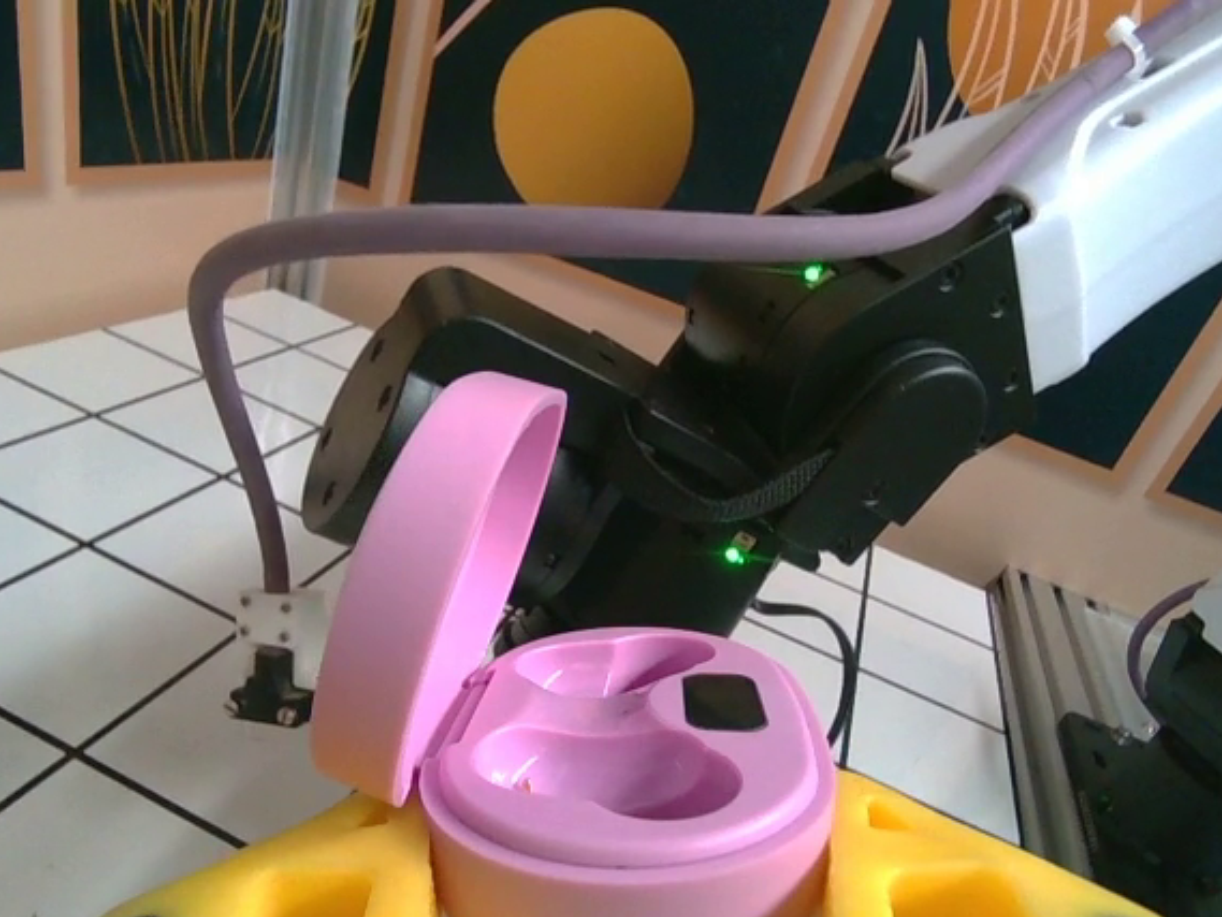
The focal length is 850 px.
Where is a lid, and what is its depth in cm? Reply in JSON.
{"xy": [452, 516], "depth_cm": 6.4}
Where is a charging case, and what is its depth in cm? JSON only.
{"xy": [623, 784], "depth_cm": 8.3}
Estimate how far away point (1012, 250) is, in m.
0.187
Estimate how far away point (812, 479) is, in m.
0.191
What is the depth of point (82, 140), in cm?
58.0
